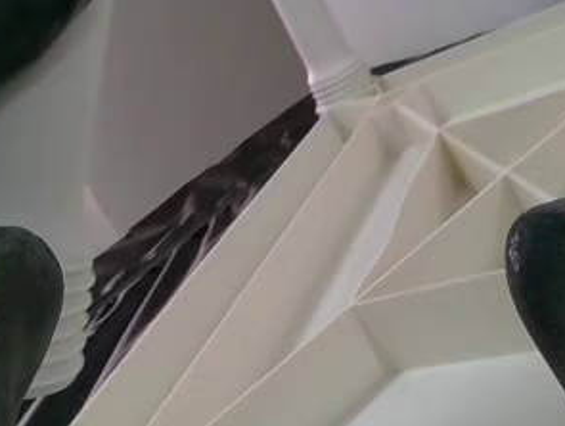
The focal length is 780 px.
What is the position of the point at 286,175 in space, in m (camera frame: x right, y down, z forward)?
(0.002, -0.027, 0.526)

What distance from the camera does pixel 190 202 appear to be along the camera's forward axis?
75.7 centimetres

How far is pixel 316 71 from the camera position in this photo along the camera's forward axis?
0.59 metres

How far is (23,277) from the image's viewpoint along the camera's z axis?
3.54 inches

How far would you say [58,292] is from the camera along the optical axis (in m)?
0.10

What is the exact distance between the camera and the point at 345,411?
0.959 feet

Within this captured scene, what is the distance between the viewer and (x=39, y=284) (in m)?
0.10

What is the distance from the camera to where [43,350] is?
0.10 metres

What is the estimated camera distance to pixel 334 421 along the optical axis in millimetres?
290

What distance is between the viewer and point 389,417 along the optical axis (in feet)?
0.92
